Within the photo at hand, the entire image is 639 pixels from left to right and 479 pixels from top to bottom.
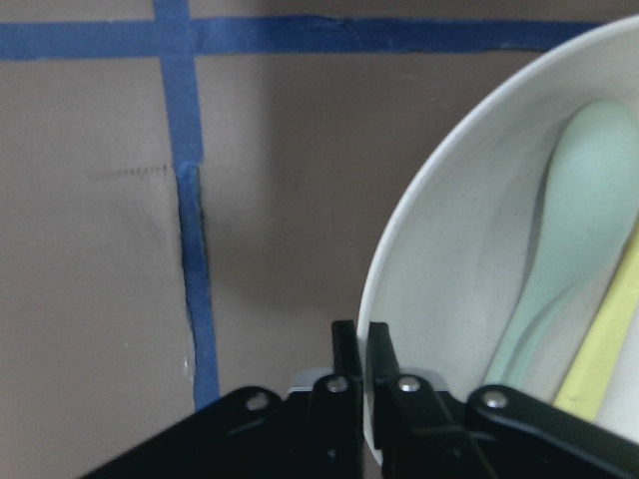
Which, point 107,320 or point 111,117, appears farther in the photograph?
point 107,320

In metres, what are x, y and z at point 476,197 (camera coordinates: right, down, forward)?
(0.049, -0.013, 0.155)

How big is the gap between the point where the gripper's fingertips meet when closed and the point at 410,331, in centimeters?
2.0

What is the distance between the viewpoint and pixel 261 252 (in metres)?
0.169

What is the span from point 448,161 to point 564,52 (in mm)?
43

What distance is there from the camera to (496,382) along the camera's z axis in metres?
0.177

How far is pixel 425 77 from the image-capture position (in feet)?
0.513

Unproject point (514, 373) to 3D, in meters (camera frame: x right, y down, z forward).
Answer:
(0.071, 0.051, 0.176)

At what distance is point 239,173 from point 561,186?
0.106m

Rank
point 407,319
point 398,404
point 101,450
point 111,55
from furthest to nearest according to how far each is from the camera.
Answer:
point 101,450 > point 407,319 > point 111,55 > point 398,404

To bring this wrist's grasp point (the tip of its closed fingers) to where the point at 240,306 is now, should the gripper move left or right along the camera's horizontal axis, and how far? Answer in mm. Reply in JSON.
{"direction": "left", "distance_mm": 44}

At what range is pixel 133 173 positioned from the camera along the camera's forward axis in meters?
0.152

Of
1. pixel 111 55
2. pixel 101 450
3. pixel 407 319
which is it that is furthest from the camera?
pixel 101 450

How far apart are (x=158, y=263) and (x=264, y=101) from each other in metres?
0.067

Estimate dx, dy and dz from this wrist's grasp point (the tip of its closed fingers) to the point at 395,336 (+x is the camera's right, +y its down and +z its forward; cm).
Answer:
(1.2, -0.4, 0.4)

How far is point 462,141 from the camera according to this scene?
139mm

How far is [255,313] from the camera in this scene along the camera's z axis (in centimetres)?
17.7

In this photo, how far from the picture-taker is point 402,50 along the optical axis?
0.499 ft

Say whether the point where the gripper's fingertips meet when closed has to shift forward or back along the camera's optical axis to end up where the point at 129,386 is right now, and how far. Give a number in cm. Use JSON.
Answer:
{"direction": "forward", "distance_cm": 2.0}

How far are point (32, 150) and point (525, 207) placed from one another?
0.530 feet

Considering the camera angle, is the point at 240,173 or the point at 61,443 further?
the point at 61,443

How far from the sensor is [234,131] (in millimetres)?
153

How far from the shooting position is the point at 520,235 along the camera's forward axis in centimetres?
16.4

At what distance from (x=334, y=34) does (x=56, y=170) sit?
0.098 m

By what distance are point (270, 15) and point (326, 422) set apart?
0.385 ft

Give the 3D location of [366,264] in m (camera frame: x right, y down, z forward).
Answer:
(0.015, 0.010, 0.177)
